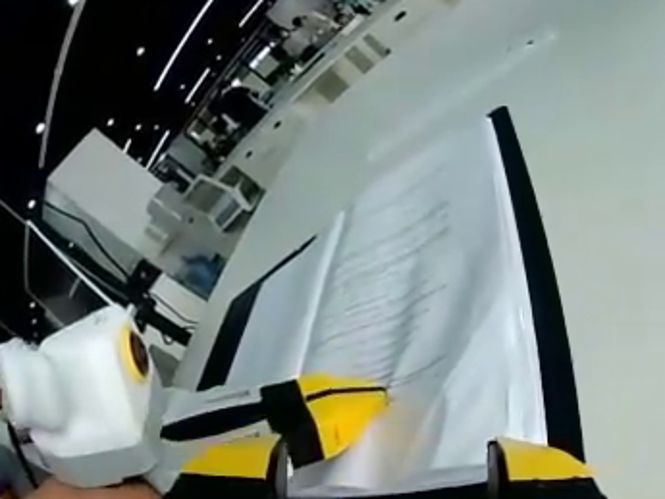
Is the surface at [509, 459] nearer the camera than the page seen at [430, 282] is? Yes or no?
Yes.
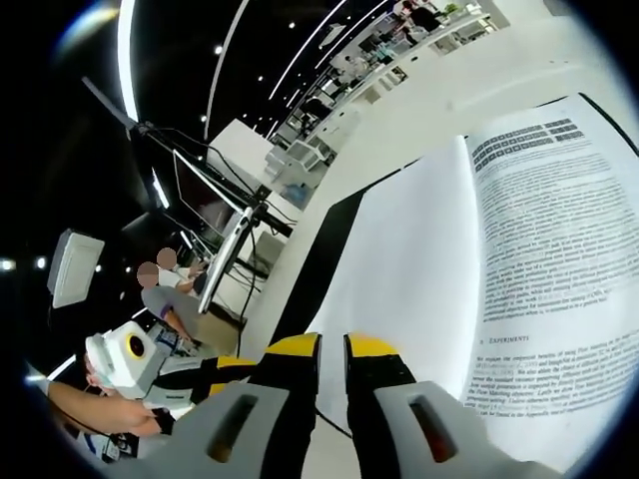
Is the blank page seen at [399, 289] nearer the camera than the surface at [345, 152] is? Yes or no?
Yes.
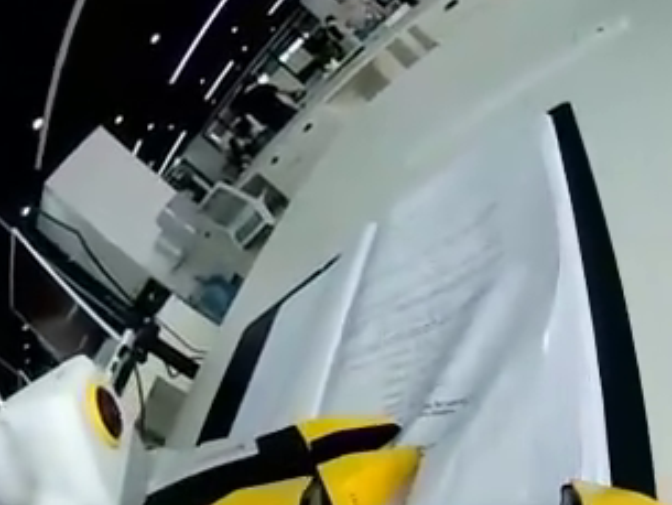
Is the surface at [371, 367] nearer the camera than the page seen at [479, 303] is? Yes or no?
No.
